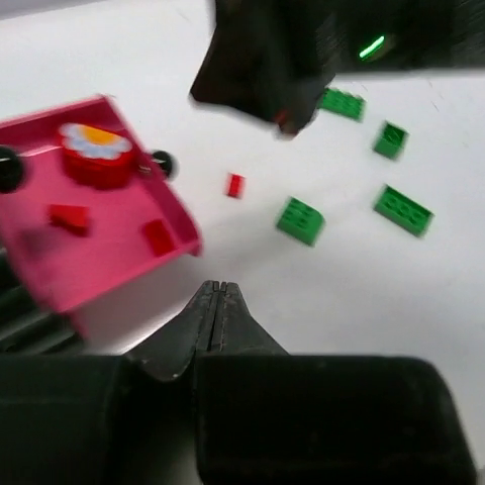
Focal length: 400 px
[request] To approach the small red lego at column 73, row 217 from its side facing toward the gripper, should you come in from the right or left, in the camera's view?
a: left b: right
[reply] b
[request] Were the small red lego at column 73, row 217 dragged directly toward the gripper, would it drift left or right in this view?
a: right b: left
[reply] a
